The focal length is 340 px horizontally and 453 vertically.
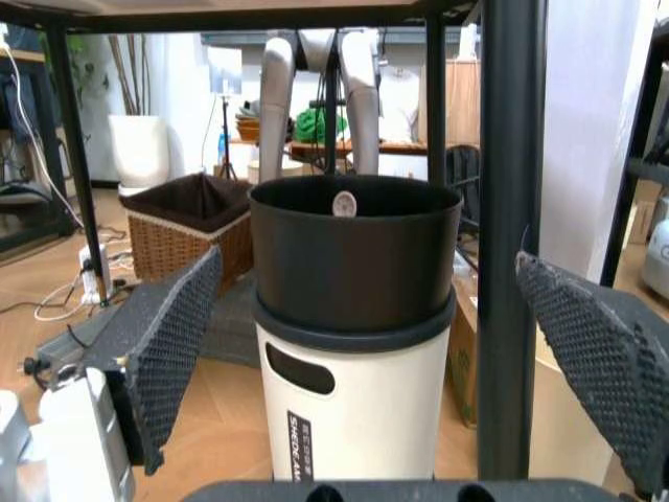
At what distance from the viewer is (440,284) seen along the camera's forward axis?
0.30 metres

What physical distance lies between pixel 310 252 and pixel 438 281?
0.372 ft

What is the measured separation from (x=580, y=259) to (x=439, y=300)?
0.60m

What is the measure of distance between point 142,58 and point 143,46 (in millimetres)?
69

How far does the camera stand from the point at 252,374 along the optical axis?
100.3cm

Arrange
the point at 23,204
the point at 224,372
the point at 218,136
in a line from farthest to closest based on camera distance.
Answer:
the point at 218,136 → the point at 23,204 → the point at 224,372

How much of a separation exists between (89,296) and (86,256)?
0.386ft

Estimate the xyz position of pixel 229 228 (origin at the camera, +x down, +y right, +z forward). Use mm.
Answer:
(-59, -340, 1124)

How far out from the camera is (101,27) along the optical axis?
1.08m

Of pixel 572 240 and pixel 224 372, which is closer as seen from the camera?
pixel 572 240

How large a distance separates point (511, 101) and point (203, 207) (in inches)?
53.70

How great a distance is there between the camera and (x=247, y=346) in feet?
3.36

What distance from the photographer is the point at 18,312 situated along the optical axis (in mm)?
1262

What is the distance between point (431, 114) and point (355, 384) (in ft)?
2.32

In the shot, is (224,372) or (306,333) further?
(224,372)

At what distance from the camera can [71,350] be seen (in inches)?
38.92

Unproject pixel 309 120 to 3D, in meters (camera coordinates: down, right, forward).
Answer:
(-0.674, -0.149, 2.314)

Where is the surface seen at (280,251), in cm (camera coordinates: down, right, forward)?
(-0.1, -4.4, 29.0)

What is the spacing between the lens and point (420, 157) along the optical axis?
2.23 meters

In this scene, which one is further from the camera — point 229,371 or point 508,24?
point 229,371

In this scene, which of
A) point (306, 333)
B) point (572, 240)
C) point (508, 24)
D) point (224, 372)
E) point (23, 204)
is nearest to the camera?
point (508, 24)

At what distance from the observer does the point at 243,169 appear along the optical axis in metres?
2.48

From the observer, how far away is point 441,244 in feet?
0.94
